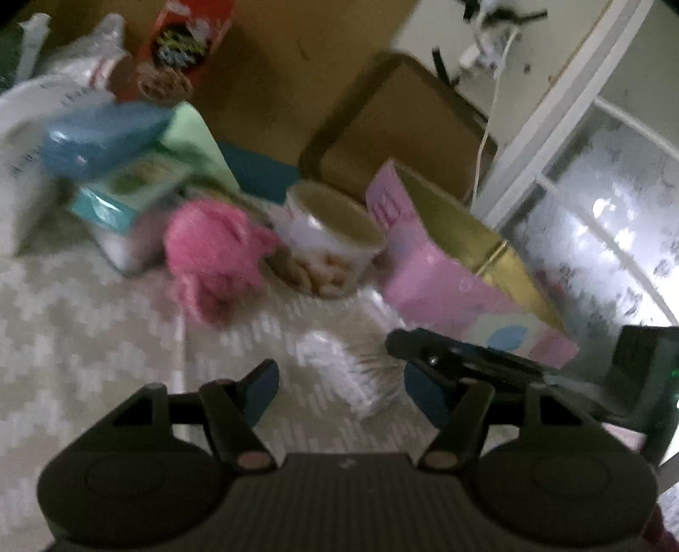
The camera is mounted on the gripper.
- How far into the scene is point (279, 312), counting from the camera? No need to be exact.
- 0.19 m
- How far is point (479, 89) from where the picture was taken? No need to be exact.
- 0.48 m
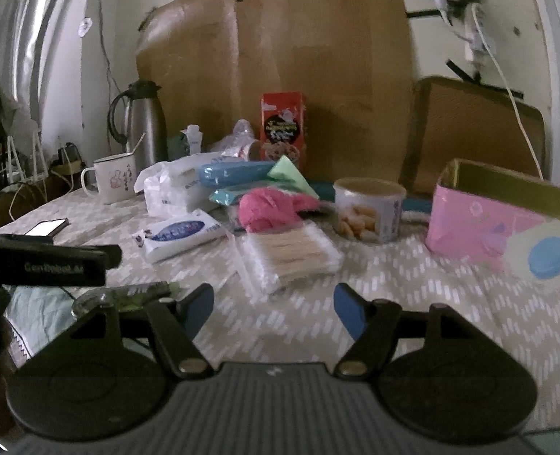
- How far into the scene is point (399, 42), counting from the camera? No need to be exact.
- 0.42 m
- How far is point (141, 296) from where the picture was taken? No need to be exact.
- 0.18 m
